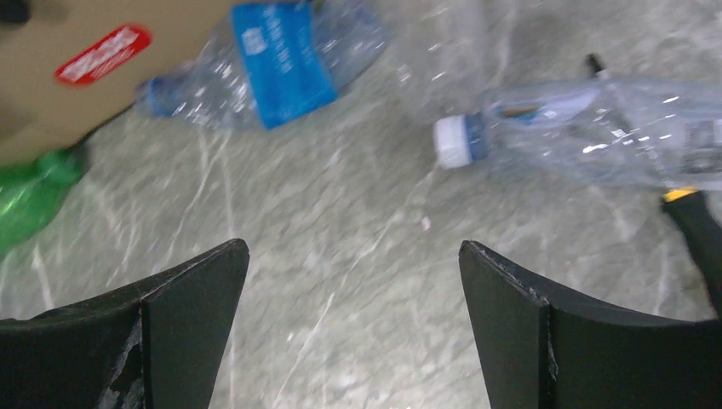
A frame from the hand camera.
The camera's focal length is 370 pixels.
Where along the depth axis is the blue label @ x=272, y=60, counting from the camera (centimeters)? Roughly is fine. 26 centimeters
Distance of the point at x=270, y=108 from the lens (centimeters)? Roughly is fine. 28 centimeters
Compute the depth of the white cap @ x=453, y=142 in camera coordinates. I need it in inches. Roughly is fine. 9 inches
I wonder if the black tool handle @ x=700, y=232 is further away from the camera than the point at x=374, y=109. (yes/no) no
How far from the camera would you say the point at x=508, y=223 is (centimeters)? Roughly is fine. 24 centimeters
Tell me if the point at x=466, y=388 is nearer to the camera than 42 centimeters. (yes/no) yes
